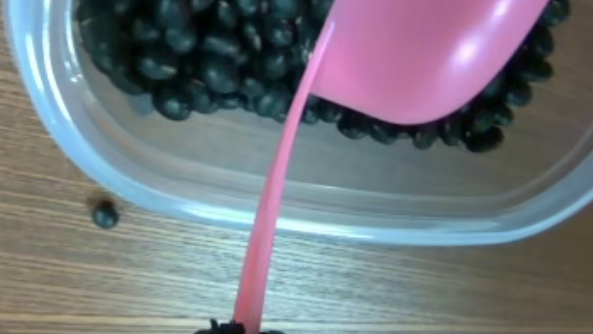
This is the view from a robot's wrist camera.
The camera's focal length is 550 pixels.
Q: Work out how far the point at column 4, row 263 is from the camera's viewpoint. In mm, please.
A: 186mm
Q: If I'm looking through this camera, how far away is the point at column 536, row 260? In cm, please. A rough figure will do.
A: 31cm
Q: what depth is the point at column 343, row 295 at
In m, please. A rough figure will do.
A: 0.26m
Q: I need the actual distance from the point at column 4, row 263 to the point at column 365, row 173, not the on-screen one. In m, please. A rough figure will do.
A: 0.14m
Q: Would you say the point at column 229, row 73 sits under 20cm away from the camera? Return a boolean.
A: True
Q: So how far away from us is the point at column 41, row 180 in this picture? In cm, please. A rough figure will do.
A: 18cm
